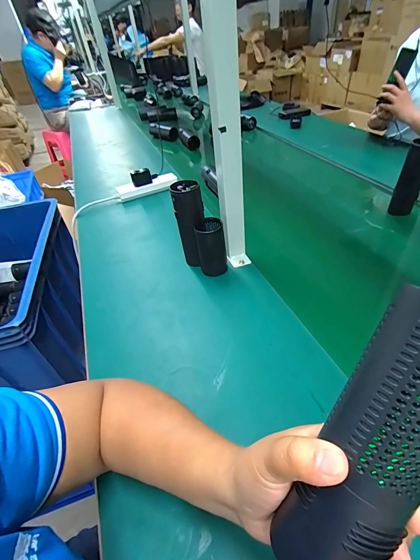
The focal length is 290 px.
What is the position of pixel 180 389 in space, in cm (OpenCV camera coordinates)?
(-4.1, 15.8, 41.3)

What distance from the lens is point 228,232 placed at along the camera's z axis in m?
0.606

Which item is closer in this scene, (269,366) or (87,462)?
(87,462)

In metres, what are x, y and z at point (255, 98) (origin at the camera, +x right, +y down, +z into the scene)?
(0.272, -1.042, 1.806)

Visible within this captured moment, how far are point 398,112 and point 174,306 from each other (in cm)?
105.9

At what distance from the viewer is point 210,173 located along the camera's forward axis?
0.940 meters

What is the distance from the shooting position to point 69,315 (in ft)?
2.603

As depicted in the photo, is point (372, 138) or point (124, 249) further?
point (372, 138)

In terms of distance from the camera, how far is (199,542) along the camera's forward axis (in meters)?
0.274

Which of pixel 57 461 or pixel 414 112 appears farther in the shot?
pixel 414 112

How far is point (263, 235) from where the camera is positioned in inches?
66.47

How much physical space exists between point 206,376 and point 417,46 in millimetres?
1252

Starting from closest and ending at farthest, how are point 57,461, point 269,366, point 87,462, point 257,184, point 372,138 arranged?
point 57,461
point 87,462
point 269,366
point 372,138
point 257,184

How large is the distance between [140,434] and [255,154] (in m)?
1.470

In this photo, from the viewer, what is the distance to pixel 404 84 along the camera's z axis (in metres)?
0.975

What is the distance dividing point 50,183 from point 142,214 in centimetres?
196.9

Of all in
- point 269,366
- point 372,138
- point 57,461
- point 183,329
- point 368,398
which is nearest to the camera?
point 368,398

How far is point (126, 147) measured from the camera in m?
1.328

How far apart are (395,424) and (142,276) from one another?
1.847ft

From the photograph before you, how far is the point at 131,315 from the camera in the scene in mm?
541

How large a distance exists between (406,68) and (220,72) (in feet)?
3.097

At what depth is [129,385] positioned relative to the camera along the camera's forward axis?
0.336 m

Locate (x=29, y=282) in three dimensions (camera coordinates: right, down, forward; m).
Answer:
(-0.372, 0.010, 0.644)
